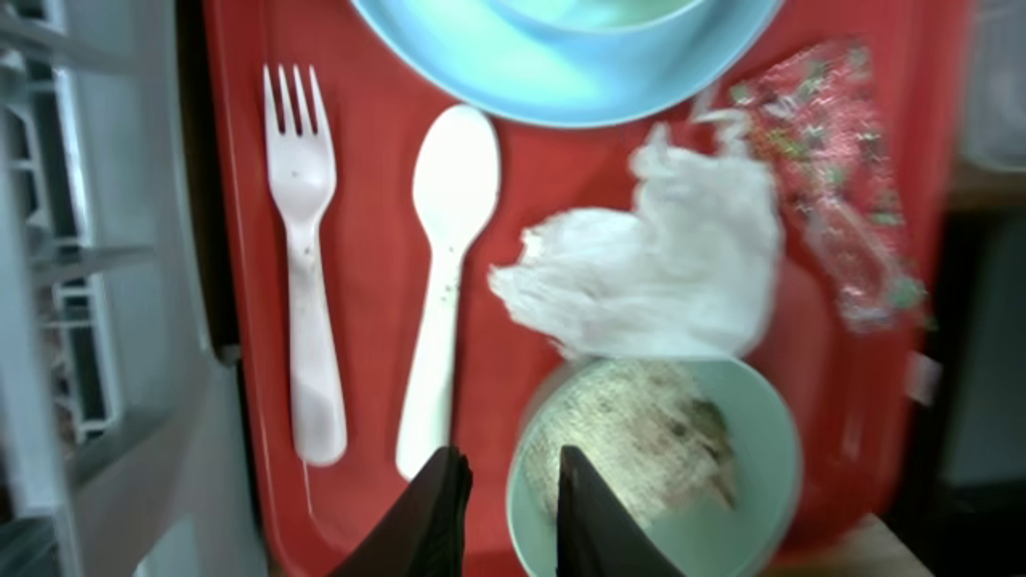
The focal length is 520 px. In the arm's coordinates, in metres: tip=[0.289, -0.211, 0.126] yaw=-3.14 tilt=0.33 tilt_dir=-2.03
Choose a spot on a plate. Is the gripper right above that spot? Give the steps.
Plate: at (560, 64)
Spot straight below the gripper: (464, 318)
Error right in the image ≈ 0.036 m
Error up in the image ≈ 0.103 m
Image right, in the arm's axes = (cos(yaw), sin(yaw)) = (cos(-3.14), sin(-3.14)) = (-1.000, -0.002)
Image up, in the arm's axes = (-sin(yaw), cos(yaw)) = (0.002, -1.000)
Move = error right × image right + error up × image up = 0.036 × (-1.000, -0.002) + 0.103 × (0.002, -1.000) = (-0.036, -0.103) m
Target = tip + move = (0.289, -0.211) + (-0.036, -0.103) = (0.253, -0.314) m
Length of the move = √((-0.036)² + (-0.103)²) = 0.109 m
Lined up (within 0.02 m)? 0.109 ≥ 0.02, so no
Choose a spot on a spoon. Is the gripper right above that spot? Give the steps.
Spoon: at (441, 274)
Spot straight below the gripper: (464, 318)
Error right in the image ≈ -0.010 m
Error up in the image ≈ 0.020 m
Image right, in the arm's axes = (cos(yaw), sin(yaw)) = (cos(-3.14), sin(-3.14)) = (-1.000, -0.002)
Image up, in the arm's axes = (-sin(yaw), cos(yaw)) = (0.002, -1.000)
Move = error right × image right + error up × image up = -0.010 × (-1.000, -0.002) + 0.020 × (0.002, -1.000) = (0.010, -0.020) m
Target = tip + move = (0.289, -0.211) + (0.010, -0.020) = (0.299, -0.231) m
Length of the move = √(0.010² + (-0.020)²) = 0.022 m
Lined up (within 0.02 m)? 0.022 ≥ 0.02, so no
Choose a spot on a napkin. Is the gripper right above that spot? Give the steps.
Napkin: at (658, 255)
Spot straight below the gripper: (464, 318)
Error right in the image ≈ 0.070 m
Error up in the image ≈ 0.031 m
Image right, in the arm's axes = (cos(yaw), sin(yaw)) = (cos(-3.14), sin(-3.14)) = (-1.000, -0.002)
Image up, in the arm's axes = (-sin(yaw), cos(yaw)) = (0.002, -1.000)
Move = error right × image right + error up × image up = 0.070 × (-1.000, -0.002) + 0.031 × (0.002, -1.000) = (-0.070, -0.031) m
Target = tip + move = (0.289, -0.211) + (-0.070, -0.031) = (0.219, -0.242) m
Length of the move = √((-0.070)² + (-0.031)²) = 0.077 m
Lined up (within 0.02 m)? 0.077 ≥ 0.02, so no
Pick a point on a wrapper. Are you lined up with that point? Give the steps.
Wrapper: at (834, 177)
Spot straight below the gripper: (464, 318)
Error right in the image ≈ 0.165 m
Error up in the image ≈ 0.064 m
Image right, in the arm's axes = (cos(yaw), sin(yaw)) = (cos(-3.14), sin(-3.14)) = (-1.000, -0.002)
Image up, in the arm's axes = (-sin(yaw), cos(yaw)) = (0.002, -1.000)
Move = error right × image right + error up × image up = 0.165 × (-1.000, -0.002) + 0.064 × (0.002, -1.000) = (-0.165, -0.064) m
Target = tip + move = (0.289, -0.211) + (-0.165, -0.064) = (0.124, -0.275) m
Length of the move = √((-0.165)² + (-0.064)²) = 0.177 m
Lined up (within 0.02 m)? 0.177 ≥ 0.02, so no
